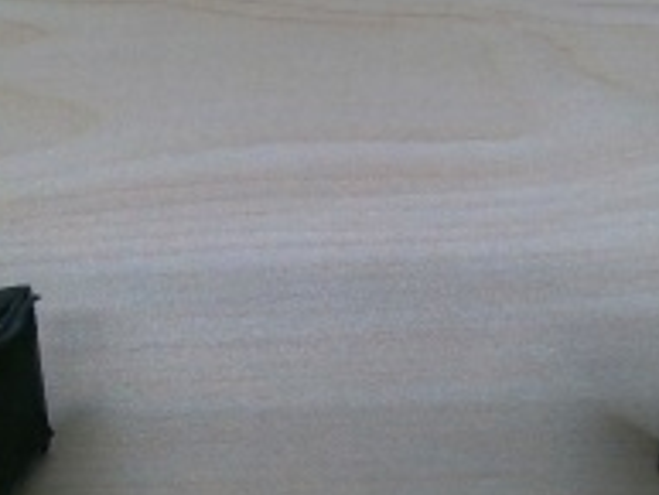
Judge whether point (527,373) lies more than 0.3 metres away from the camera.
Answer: no
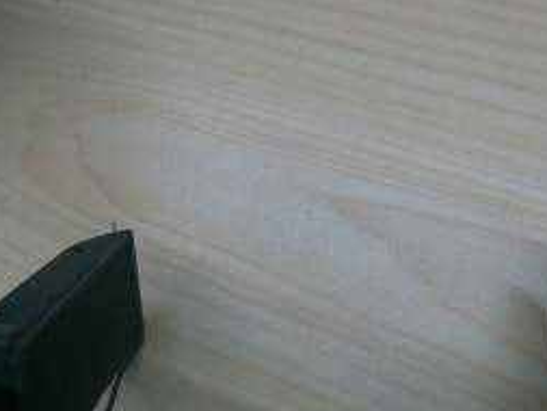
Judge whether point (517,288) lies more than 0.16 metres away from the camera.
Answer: no
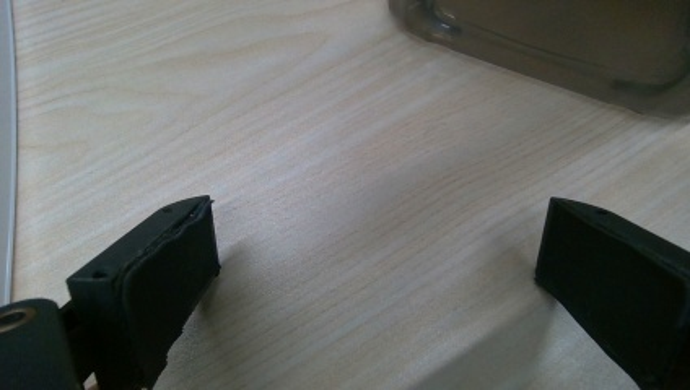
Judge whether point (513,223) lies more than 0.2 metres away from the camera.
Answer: no
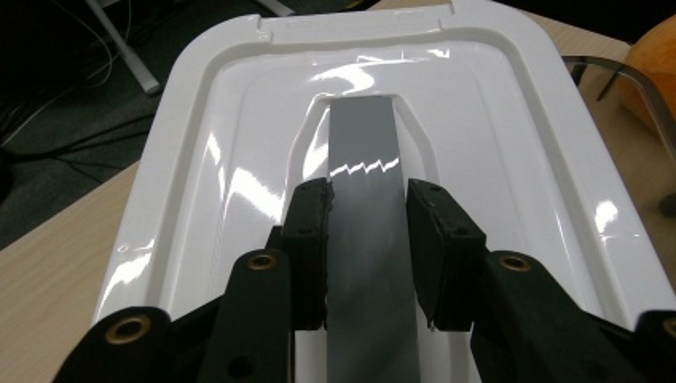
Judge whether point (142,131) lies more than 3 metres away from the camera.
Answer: no
